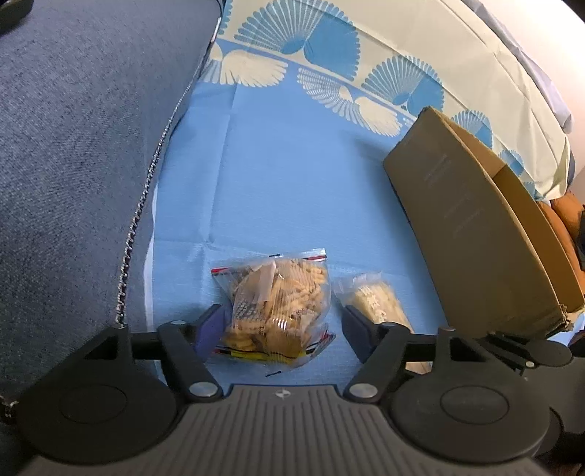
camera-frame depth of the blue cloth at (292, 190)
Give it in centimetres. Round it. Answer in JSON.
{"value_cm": 29}
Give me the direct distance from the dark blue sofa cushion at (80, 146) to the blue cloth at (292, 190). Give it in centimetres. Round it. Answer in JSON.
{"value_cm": 23}
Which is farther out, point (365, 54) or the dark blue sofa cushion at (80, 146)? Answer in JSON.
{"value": "point (365, 54)"}
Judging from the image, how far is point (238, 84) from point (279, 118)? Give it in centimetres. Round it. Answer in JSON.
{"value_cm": 11}
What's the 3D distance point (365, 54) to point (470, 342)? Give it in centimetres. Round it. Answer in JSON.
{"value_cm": 63}
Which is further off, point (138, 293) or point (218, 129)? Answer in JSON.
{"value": "point (218, 129)"}
